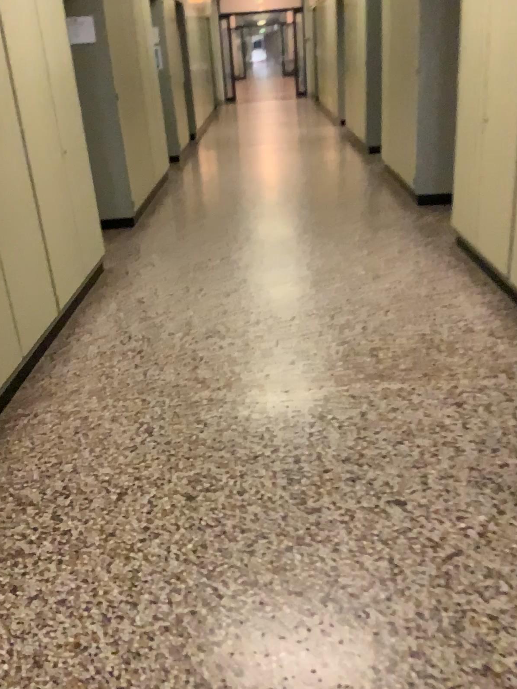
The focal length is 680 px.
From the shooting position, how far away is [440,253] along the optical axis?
4.81 metres

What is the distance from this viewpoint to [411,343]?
3.49 meters

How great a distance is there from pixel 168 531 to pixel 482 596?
100cm

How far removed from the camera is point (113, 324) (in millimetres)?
4083

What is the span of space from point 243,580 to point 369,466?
72cm

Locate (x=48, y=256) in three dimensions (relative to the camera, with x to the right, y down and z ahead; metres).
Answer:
(-1.17, -0.49, 3.76)

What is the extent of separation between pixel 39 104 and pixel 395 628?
323cm

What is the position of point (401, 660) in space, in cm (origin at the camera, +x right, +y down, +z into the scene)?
(37, 81, 175)

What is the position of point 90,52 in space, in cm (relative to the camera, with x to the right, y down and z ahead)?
(-121, -210, 483)

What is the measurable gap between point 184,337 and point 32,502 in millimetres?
1536

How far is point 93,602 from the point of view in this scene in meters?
2.00

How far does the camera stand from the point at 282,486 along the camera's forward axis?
2464mm

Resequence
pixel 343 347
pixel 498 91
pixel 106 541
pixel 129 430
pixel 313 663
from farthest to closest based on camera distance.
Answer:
pixel 498 91 → pixel 343 347 → pixel 129 430 → pixel 106 541 → pixel 313 663

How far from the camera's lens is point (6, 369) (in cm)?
306

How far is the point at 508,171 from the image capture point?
3661 millimetres

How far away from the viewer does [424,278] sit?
14.4ft

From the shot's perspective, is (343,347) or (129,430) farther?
(343,347)

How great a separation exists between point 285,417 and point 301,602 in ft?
3.41

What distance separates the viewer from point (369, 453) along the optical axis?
2.61m

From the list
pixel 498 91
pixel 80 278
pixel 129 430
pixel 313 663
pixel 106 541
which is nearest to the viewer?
pixel 313 663

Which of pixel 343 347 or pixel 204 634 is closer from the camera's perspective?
pixel 204 634

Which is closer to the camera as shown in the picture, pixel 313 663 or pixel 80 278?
pixel 313 663

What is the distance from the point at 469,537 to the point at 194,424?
123 centimetres
